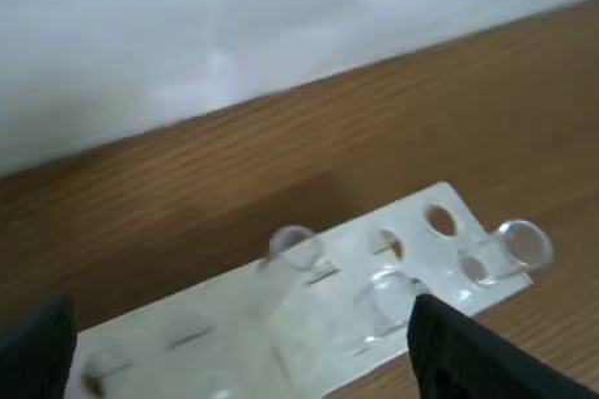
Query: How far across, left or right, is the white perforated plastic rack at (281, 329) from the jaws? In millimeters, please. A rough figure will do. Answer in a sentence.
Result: The side offset from the fingertips to the white perforated plastic rack at (281, 329) works out to 13 millimeters right.
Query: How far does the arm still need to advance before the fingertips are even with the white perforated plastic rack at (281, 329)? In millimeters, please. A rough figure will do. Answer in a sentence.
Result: In the pointing direction, the distance still to close between the jaws and the white perforated plastic rack at (281, 329) is 43 millimeters.
